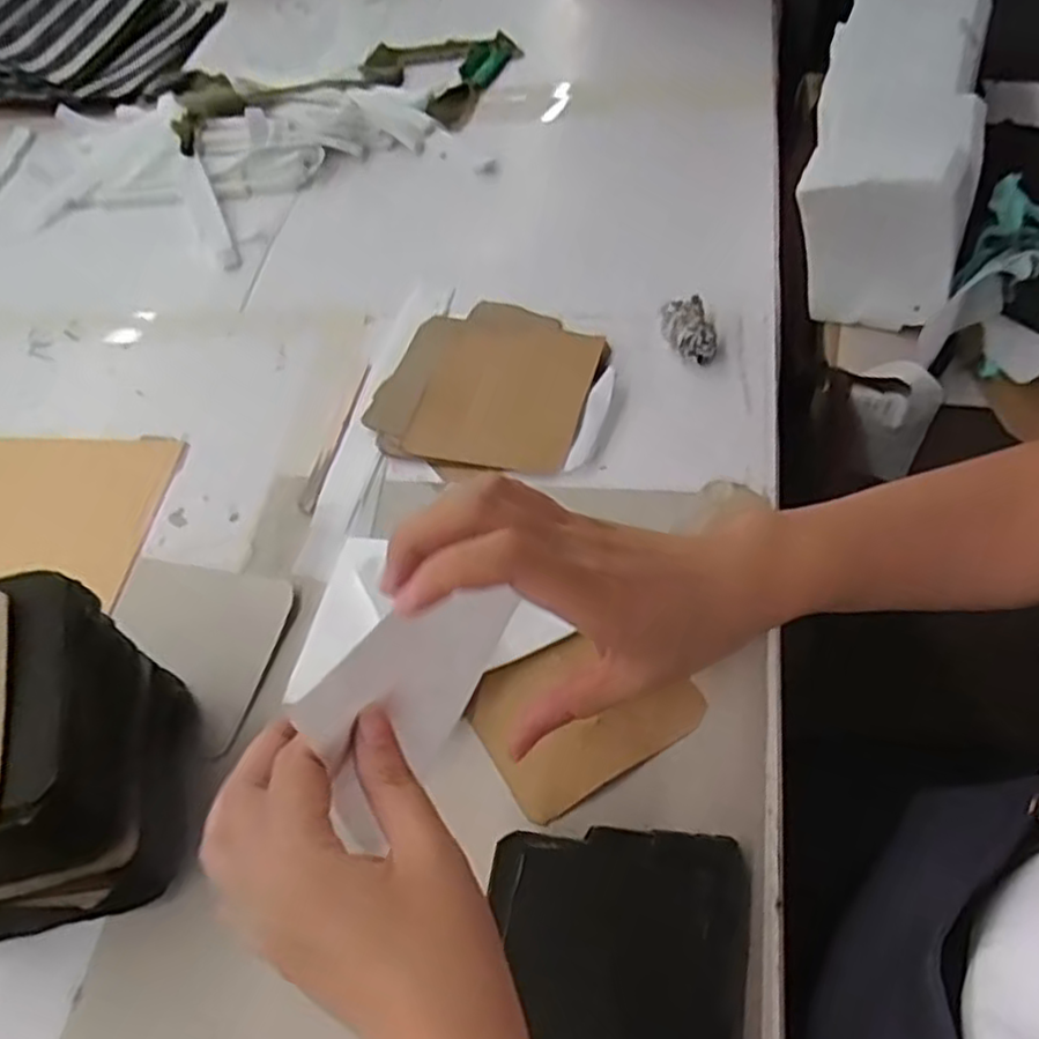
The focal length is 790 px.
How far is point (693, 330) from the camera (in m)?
0.599
